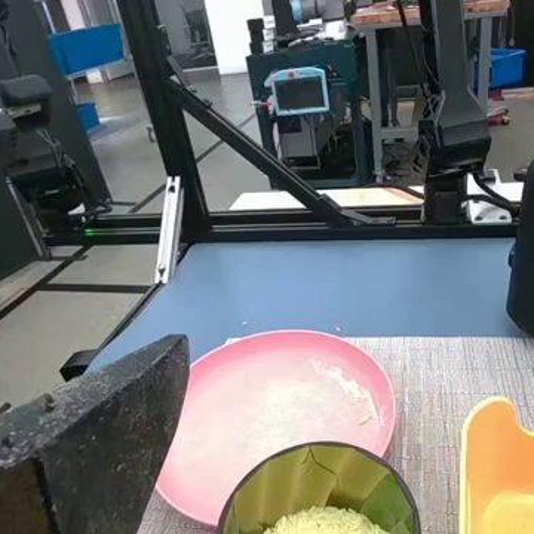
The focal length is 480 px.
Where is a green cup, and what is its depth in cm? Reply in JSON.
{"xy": [325, 473], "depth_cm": 24.4}
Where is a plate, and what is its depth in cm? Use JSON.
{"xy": [289, 387], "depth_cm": 41.8}
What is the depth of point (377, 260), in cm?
59.5
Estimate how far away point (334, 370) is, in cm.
42.5
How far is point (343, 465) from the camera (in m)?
0.238
